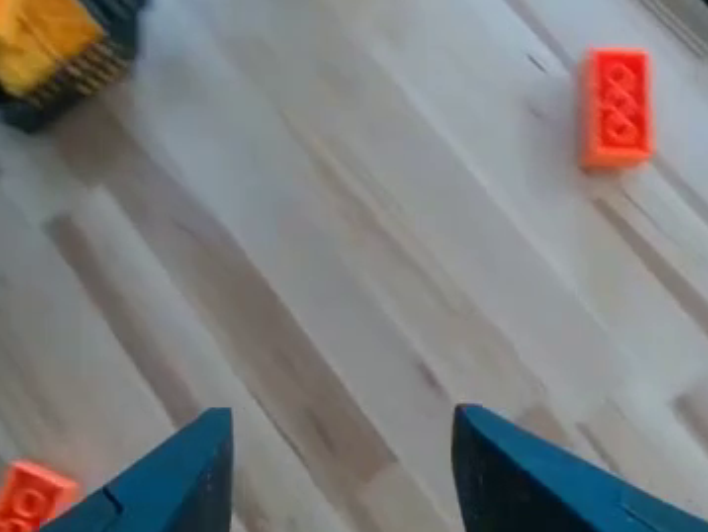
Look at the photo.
Is a gripper opening of 2 cm too small to fit around the orange block near (618, 141)?
Yes.
Does the orange block near (618, 141) need to be pushed right or left to be horizontally centred in the photo?
left
